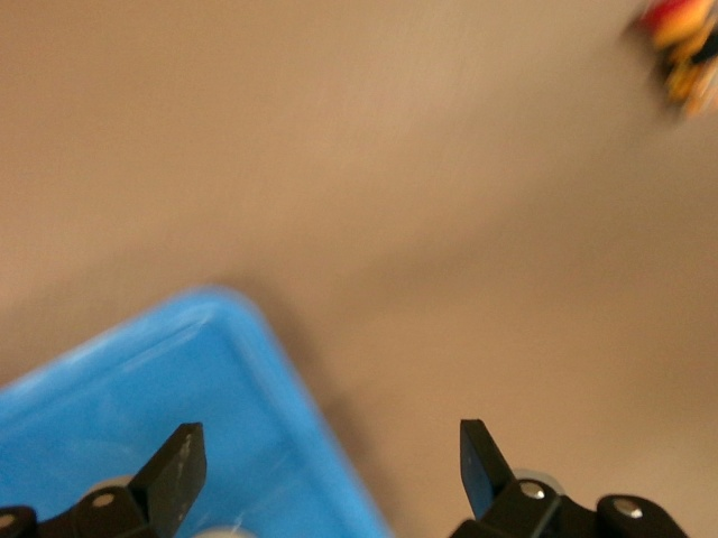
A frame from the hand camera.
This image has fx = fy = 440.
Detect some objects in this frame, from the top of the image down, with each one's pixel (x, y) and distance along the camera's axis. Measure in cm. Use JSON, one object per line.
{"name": "colorful toy figure", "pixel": [686, 31], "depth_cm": 28.1}
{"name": "blue plastic tray", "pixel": [100, 410], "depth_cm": 27.6}

